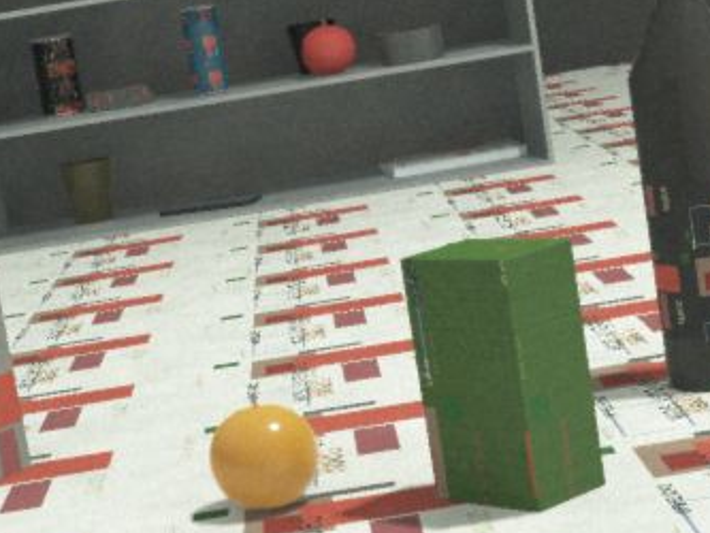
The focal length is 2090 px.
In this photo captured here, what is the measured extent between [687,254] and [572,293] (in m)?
0.24

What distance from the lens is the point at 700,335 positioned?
153.0 cm

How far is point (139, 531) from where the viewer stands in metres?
1.40

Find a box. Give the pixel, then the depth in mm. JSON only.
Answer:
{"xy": [504, 372], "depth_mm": 1289}

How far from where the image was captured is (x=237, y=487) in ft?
4.53

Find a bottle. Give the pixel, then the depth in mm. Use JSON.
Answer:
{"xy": [704, 195], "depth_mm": 1509}

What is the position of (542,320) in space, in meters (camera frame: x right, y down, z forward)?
(0.116, 0.034, 1.294)

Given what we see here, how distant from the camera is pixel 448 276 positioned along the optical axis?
1307mm

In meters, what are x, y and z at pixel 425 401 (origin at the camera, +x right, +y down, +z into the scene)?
(0.045, 0.088, 1.349)

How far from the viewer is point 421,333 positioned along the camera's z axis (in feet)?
4.39

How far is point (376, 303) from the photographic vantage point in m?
2.14

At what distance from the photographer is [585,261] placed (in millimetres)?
2197

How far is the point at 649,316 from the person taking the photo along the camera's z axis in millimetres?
1852
